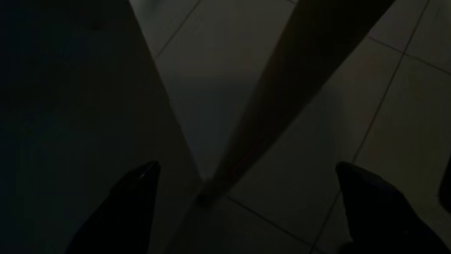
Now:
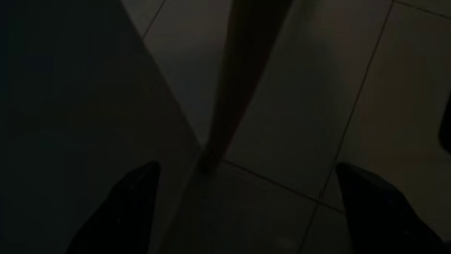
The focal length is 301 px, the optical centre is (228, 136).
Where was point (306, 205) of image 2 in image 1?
[301, 250]
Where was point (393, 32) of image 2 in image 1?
[401, 84]
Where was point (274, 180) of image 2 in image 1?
[271, 221]
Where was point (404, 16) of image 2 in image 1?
[413, 70]
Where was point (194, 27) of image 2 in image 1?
[207, 55]
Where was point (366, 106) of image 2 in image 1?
[368, 154]
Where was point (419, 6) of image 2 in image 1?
[427, 62]
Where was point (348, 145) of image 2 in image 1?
hidden
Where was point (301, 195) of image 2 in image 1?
[296, 239]
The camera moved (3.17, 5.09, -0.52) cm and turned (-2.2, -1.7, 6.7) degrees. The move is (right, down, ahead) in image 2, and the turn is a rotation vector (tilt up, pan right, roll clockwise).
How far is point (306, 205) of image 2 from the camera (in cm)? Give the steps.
Match in image 1: (301, 250)
Lens distortion: small
Without the rotation = (301, 250) rotated by (2.2, 1.7, -6.7) degrees = (322, 228)
Disparity in y = 228 − 205 = 23 px
Pixels from centre = 228 − 136 = 92 px
Depth = (focal length × move down − pixels from centre × move ahead) / disparity = (301 × 5.09 − 92 × (-0.52)) / 23 = (1532.09 − (-47.84)) / 23 = 1579.93 / 23 = 68.7 cm
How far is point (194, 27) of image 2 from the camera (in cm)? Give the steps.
Match in image 1: (207, 55)
Lens distortion: small
Without the rotation = (207, 55) rotated by (2.2, 1.7, -6.7) degrees = (206, 45)
Disparity in y = 45 − 27 = 18 px
Pixels from centre = 45 − 136 = -91 px
Depth = (focal length × move down − pixels from centre × move ahead) / disparity = (301 × 5.09 − (-91) × (-0.52)) / 18 = (1532.09 − 47.32) / 18 = 1484.77 / 18 = 82.5 cm
